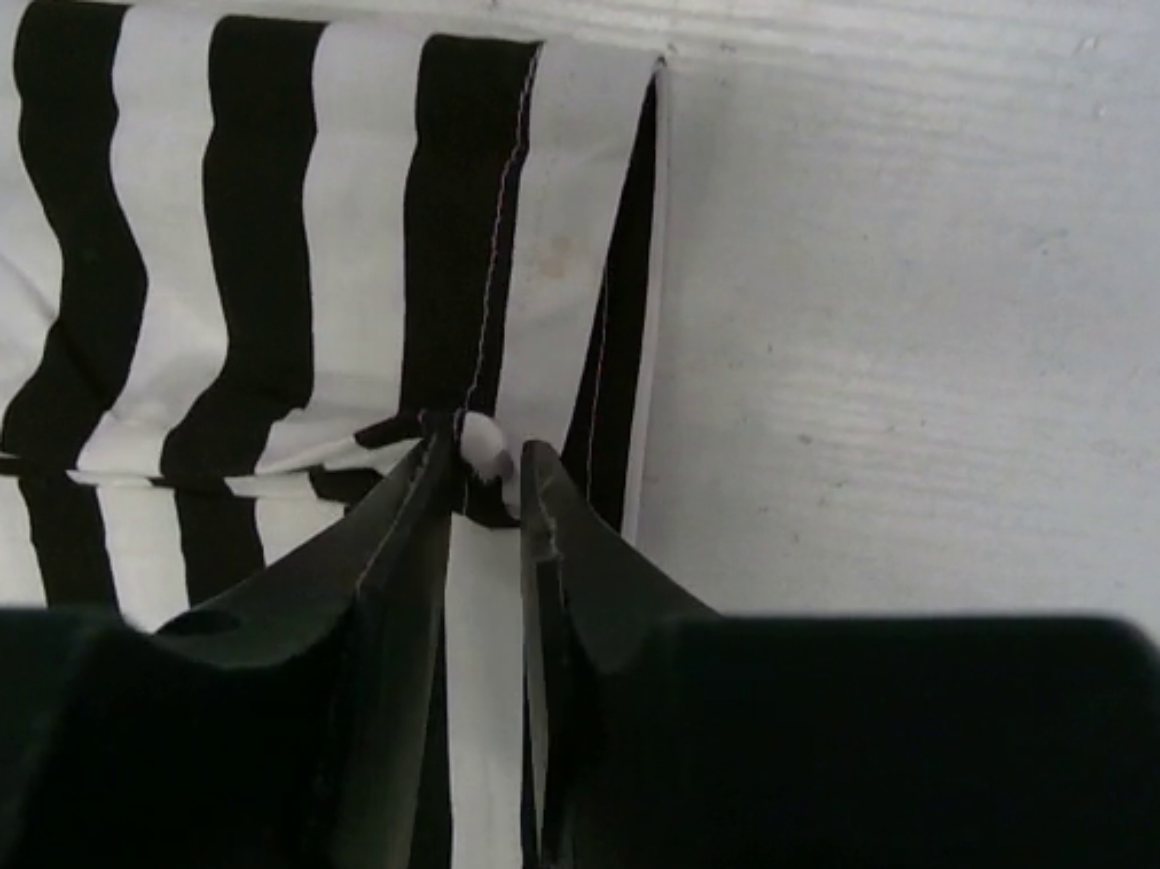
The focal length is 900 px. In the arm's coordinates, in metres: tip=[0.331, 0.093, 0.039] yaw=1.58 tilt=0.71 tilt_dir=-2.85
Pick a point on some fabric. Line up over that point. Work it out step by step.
Fabric: pixel (145, 271)
Spot straight below the gripper: (494, 451)
Gap right in the picture ≈ -0.073 m
Gap up in the picture ≈ 0.028 m
Picture right, in the arm's axes = (cos(yaw), sin(yaw)) = (cos(1.58), sin(1.58)) = (-0.009, 1.000)
Picture up, in the arm's axes = (-sin(yaw), cos(yaw)) = (-1.000, -0.009)
Move = gap right × picture right + gap up × picture up = -0.073 × (-0.009, 1.000) + 0.028 × (-1.000, -0.009) = (-0.027, -0.073) m
Goal = tip + move = (0.331, 0.093) + (-0.027, -0.073) = (0.304, 0.020) m
Length of the move = √((-0.027)² + (-0.073)²) = 0.078 m
Lined up already (within 0.02 m)? 0.078 ≥ 0.02, so no
